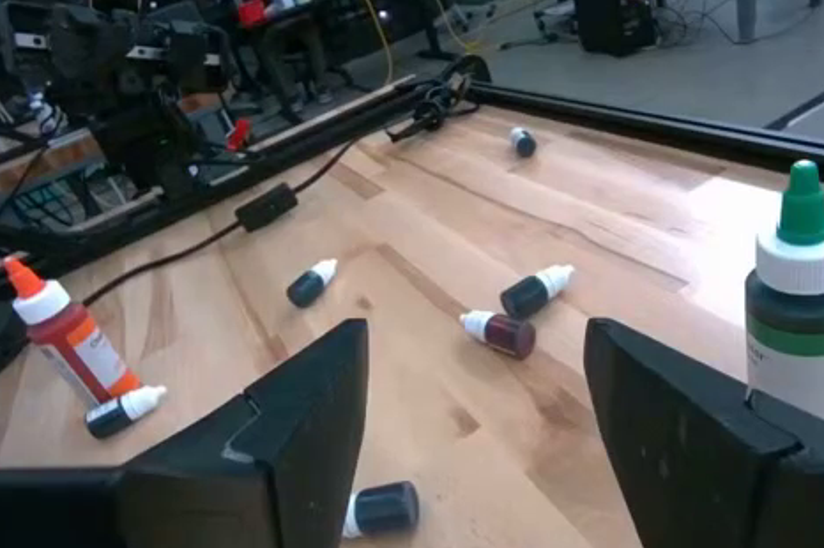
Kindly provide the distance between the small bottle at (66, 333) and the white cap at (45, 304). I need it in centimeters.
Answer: roughly 2.1 cm
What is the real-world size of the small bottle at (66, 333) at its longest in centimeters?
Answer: About 10.9 cm.
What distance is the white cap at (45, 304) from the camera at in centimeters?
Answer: 34.6 cm, roughly.
